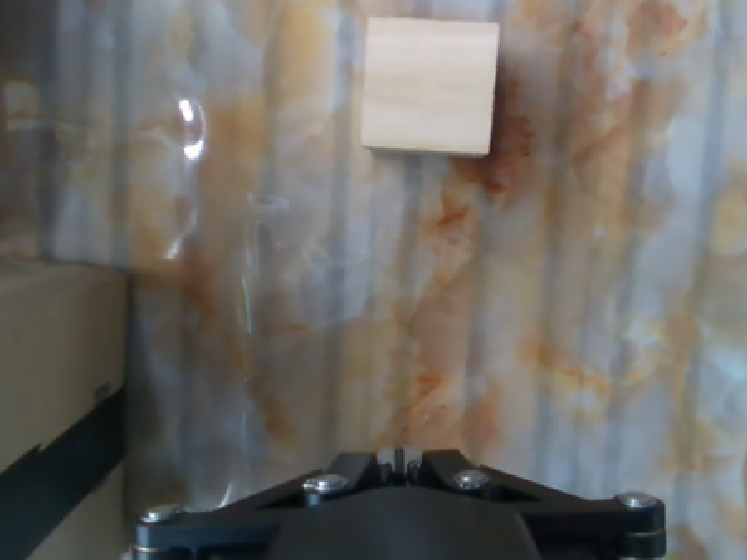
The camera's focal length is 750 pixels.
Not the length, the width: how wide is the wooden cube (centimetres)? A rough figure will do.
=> 6
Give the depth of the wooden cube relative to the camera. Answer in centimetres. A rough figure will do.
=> 34
